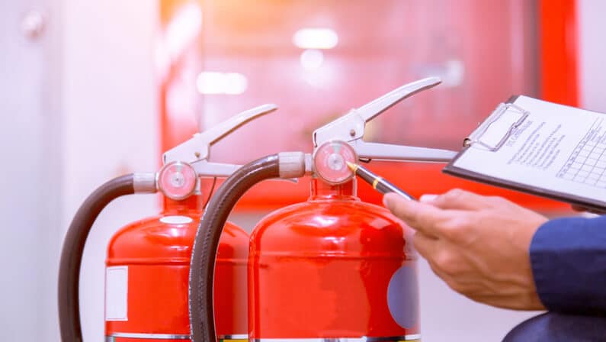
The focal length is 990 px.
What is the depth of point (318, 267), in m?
0.828
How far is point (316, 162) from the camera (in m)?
0.865
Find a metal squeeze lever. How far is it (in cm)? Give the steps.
Position in the image: (353, 143)
Endpoints: (313, 159), (440, 82)
Span in the image = √((440 − 313)² + (159 − 82)²) = 149 px
Physical span ≈ 13.3 cm
Distance from the camera = focal length × physical span ÷ span in the image = 990 × 13.3 ÷ 149 = 88.4 cm
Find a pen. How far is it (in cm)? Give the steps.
Position in the image: (377, 181)
Endpoints: (347, 164), (414, 200)
Span in the image = √((414 − 347)² + (200 − 164)²) = 76 px
Physical span ≈ 6.3 cm
Distance from the camera = focal length × physical span ÷ span in the image = 990 × 6.3 ÷ 76 = 82.1 cm
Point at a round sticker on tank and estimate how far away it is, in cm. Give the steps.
Position in the image: (404, 297)
Endpoints: (403, 266), (405, 327)
Span in the image = √((405 − 403)² + (327 − 266)²) = 61 px
Physical span ≈ 5.4 cm
Distance from the camera = focal length × physical span ÷ span in the image = 990 × 5.4 ÷ 61 = 87.6 cm
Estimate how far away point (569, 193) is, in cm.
76.5
